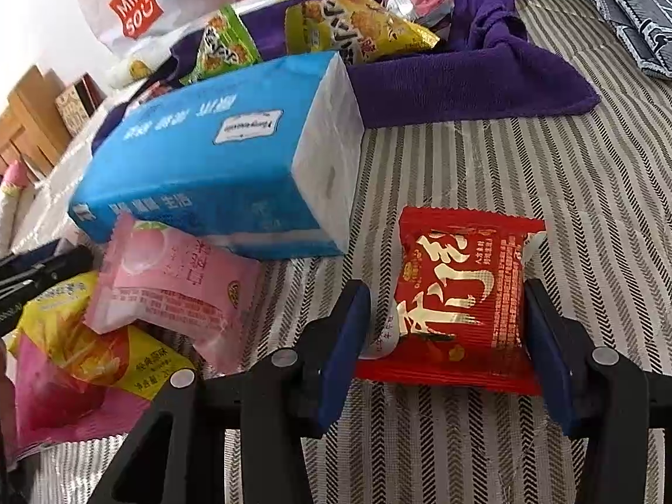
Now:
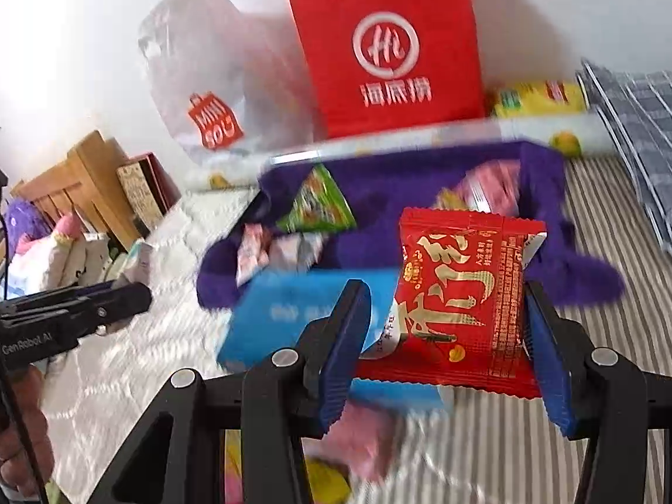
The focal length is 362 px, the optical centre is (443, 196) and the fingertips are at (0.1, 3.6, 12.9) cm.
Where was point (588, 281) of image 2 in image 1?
[550, 88]
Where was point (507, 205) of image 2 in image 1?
[436, 1]
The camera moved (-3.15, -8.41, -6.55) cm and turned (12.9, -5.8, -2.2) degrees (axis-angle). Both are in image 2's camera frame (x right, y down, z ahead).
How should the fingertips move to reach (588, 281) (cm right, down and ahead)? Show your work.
In image 1: (550, 88)
Lens distortion: too large to triangulate
Depth by eye ≈ 25.8 cm
Right of the camera ≈ 11.1 cm
Down from the camera ≈ 6.6 cm
Offset = (right, down, depth) - fingertips = (11.1, 6.6, 25.8) - (0.1, 3.6, 12.9) = (11.0, 3.0, 12.9) cm
Between the fingers? no
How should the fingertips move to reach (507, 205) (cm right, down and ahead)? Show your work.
In image 1: (436, 1)
Lens distortion: too large to triangulate
Depth by eye ≈ 30.1 cm
Right of the camera = (x - centre x) · depth / focal length = (507 - 443) · 30.1 / 362 = 5.3 cm
Down from the camera = (y - centre y) · depth / focal length = (205 - 196) · 30.1 / 362 = 0.7 cm
Offset = (right, down, depth) - fingertips = (5.3, 0.7, 30.1) - (0.1, 3.6, 12.9) = (5.2, -2.9, 17.2) cm
Between the fingers? no
